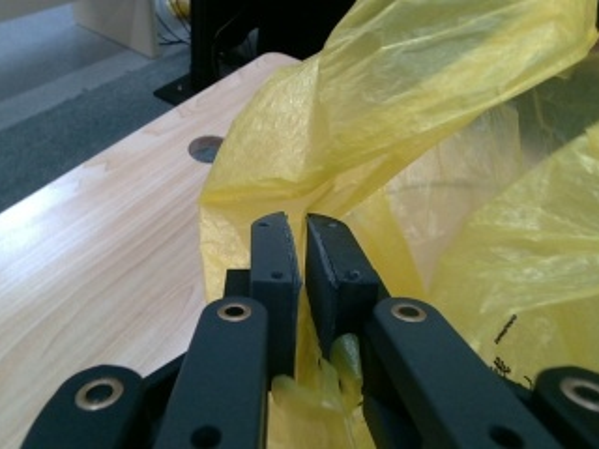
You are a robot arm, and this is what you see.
1. Compute the depth difference, pixel (25, 70) minus pixel (171, 244).
a. 1291mm
b. 1983mm
c. 3045mm
a
2. For this image, determine the depth of pixel (137, 66).
a. 3140mm
b. 5504mm
c. 1792mm
d. 9646mm
c
3. Pixel (409, 354) and pixel (534, 27): which one is nearer to the camera?
a. pixel (409, 354)
b. pixel (534, 27)
a
4. Compute the depth of pixel (64, 234) in camera coordinates.
a. 158mm
b. 335mm
b
5. how far away is pixel (317, 231) from the camera in this shot
a. 170mm
b. 293mm
c. 99mm
c
